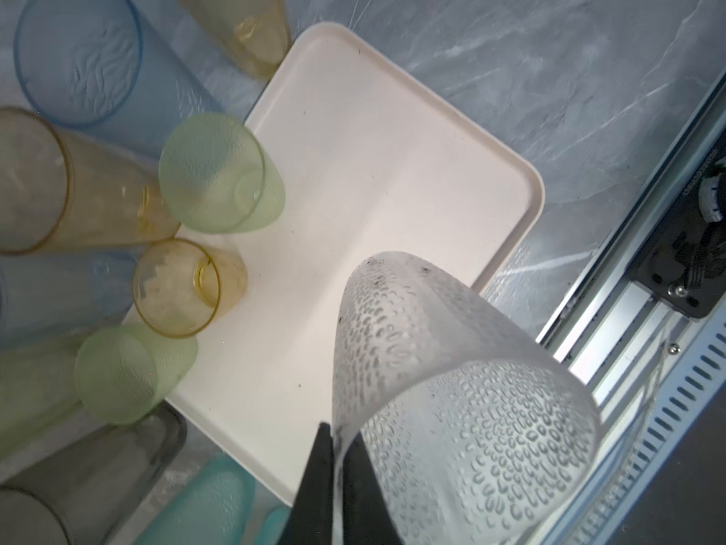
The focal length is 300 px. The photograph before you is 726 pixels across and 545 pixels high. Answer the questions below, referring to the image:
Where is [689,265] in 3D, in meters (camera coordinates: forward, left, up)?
(0.291, -0.282, 0.006)

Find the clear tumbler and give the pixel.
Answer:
[457, 401]

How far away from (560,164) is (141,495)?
0.457 metres

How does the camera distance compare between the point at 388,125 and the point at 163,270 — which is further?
the point at 388,125

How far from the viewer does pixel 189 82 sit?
0.215m

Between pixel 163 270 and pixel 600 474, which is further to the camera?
pixel 600 474

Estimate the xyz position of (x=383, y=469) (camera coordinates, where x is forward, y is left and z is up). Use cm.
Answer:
(10.6, -0.6, -6.3)

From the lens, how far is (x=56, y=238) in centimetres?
17.0

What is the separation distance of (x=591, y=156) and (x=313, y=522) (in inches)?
13.73

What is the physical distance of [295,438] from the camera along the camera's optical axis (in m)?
0.311

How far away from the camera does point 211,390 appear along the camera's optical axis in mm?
310

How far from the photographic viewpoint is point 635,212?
0.296 meters

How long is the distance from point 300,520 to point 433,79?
0.326 metres

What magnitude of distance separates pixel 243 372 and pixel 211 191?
0.183m

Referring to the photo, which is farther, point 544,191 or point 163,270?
point 544,191

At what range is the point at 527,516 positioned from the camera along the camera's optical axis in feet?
0.318

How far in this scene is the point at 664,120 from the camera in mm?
290

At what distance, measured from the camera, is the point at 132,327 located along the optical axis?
0.231 m
